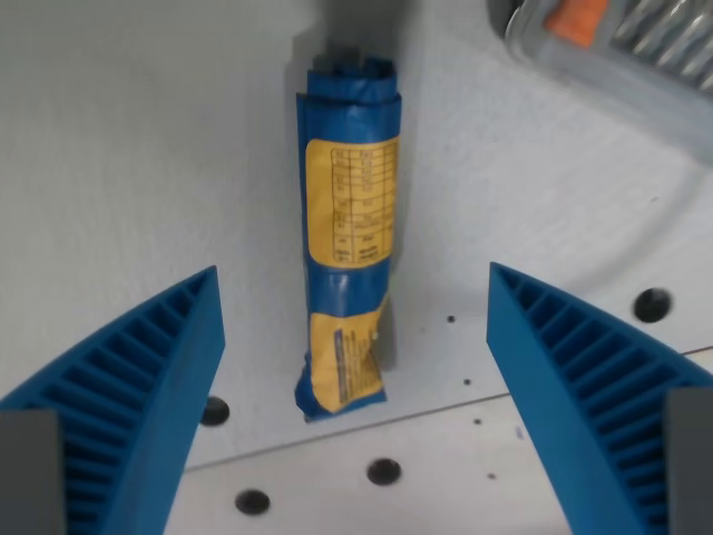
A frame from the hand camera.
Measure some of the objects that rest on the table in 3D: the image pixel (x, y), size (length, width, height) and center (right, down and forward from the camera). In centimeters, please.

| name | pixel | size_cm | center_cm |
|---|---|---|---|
| blue and yellow pouch | [349, 117] | [14.7, 3.8, 3.4] | [-0.5, -0.7, 27.2] |

